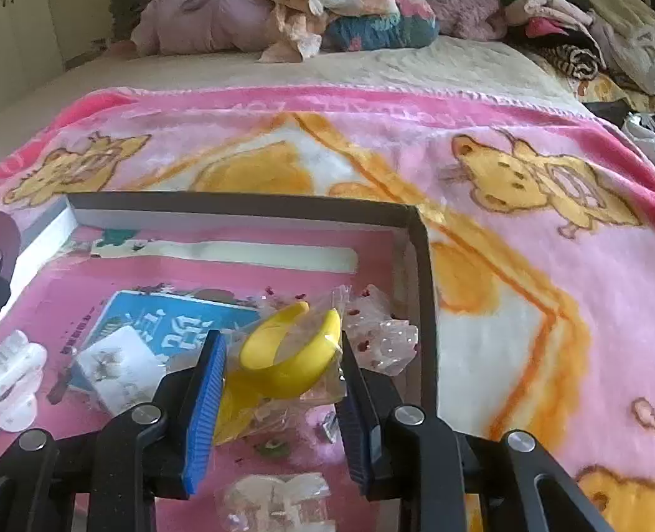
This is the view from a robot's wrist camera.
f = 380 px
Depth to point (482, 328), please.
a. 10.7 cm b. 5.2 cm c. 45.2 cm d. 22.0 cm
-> d
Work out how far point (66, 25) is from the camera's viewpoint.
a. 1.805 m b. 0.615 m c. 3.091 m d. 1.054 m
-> a
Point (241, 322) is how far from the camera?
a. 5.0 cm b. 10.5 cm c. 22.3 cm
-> c
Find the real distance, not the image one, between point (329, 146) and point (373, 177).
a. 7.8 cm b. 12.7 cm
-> a
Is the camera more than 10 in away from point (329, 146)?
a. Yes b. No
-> a
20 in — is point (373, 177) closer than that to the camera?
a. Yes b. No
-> a
